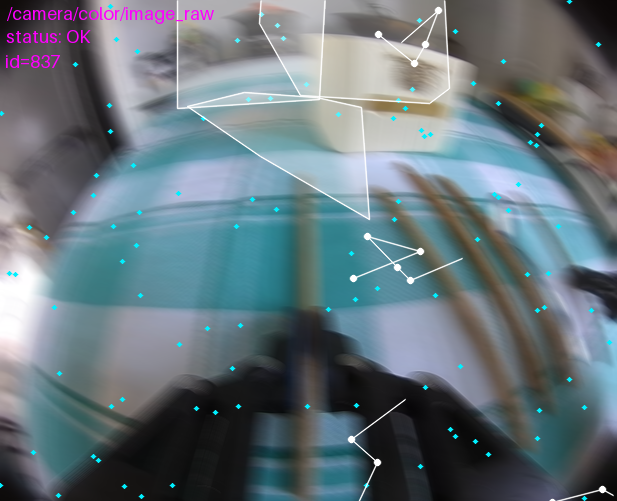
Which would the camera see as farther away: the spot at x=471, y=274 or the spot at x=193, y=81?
spot at x=193, y=81
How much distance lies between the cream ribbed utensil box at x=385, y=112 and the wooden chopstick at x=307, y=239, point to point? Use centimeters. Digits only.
15.4
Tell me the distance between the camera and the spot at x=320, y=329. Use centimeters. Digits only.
9.5
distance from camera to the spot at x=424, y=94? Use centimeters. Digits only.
17.6
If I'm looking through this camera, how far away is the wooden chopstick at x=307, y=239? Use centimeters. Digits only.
15.9
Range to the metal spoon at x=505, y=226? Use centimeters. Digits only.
15.3
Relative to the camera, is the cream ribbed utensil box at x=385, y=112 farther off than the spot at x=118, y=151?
no
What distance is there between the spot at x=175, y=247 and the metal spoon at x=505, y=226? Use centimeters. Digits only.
27.6
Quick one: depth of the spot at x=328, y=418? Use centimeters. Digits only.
9.6
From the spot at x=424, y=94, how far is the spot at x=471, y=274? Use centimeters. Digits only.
17.7
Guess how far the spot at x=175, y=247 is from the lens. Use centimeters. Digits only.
16.3
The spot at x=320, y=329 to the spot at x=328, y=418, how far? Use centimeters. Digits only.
4.9
